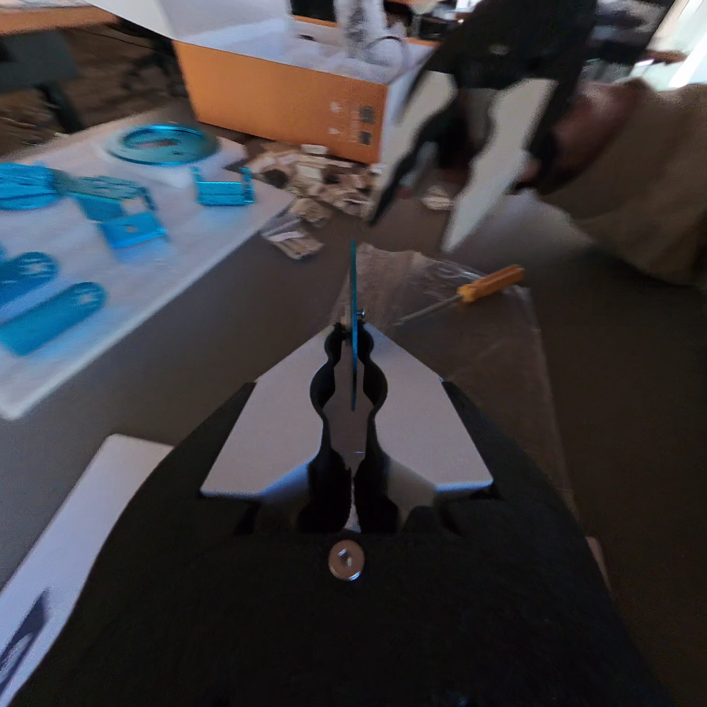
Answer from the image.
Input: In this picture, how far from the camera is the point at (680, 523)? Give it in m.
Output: 0.177 meters
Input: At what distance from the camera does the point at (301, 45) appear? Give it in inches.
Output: 19.9 inches
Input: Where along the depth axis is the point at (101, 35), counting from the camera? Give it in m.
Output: 3.104 meters
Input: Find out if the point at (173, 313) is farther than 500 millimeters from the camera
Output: No
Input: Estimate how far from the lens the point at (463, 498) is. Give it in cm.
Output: 6.4 centimeters
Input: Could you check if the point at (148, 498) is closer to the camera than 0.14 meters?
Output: Yes
